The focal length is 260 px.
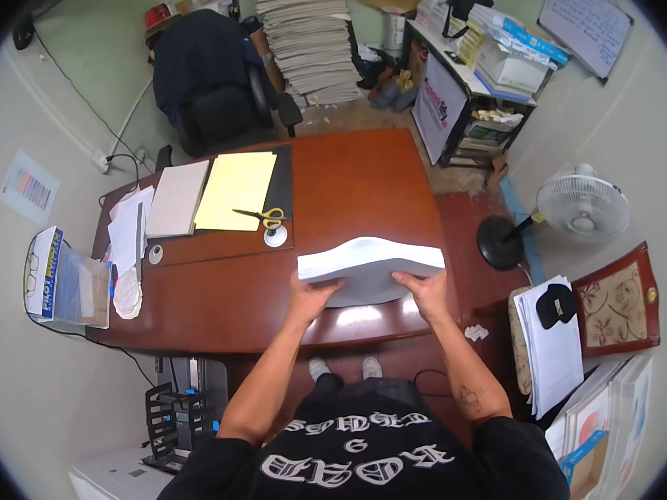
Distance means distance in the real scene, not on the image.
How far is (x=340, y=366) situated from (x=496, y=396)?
1.065 meters

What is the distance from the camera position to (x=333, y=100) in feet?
6.094

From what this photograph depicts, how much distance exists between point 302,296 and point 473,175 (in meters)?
1.645

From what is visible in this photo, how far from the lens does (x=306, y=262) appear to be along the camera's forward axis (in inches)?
14.16

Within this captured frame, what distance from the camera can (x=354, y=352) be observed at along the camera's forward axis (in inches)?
55.79

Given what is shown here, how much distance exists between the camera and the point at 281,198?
73.6 centimetres

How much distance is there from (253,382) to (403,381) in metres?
0.332

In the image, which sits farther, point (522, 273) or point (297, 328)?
point (522, 273)

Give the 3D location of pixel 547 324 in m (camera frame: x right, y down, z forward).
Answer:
(0.940, 0.323, 0.791)

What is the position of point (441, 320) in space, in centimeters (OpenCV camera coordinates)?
(18.0, 11.8, 38.9)

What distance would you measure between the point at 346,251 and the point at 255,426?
1.018 feet

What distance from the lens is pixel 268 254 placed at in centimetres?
68.4

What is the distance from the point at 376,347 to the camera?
4.743 feet

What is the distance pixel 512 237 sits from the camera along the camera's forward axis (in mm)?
1356

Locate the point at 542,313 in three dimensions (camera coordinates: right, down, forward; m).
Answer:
(0.904, 0.269, 0.805)

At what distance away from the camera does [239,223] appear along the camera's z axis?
70.6 centimetres

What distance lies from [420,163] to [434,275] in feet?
1.546

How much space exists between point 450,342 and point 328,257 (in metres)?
0.245

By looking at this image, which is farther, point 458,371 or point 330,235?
point 330,235

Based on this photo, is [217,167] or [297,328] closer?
[297,328]

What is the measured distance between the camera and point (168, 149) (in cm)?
97.2

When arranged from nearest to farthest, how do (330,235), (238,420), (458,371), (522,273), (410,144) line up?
(238,420) < (458,371) < (330,235) < (410,144) < (522,273)

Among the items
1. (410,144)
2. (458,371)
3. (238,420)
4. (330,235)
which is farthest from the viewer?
(410,144)
